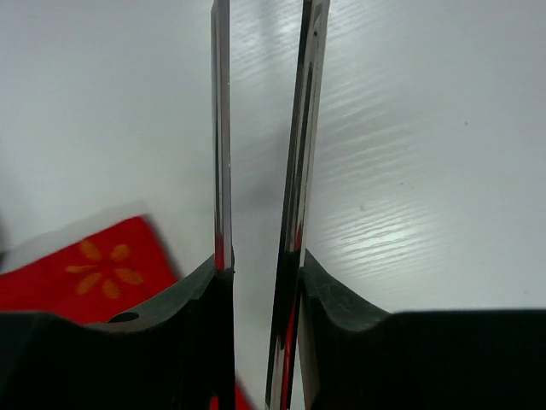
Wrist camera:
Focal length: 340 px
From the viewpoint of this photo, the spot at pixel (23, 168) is 19.8 cm away.
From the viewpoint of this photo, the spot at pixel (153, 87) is 17.9 cm away.
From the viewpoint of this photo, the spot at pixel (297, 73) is 17.3 cm away.
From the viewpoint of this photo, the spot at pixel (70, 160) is 19.5 cm away.
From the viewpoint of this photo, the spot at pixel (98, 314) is 20.8 cm away.
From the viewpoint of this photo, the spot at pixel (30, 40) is 17.5 cm away.
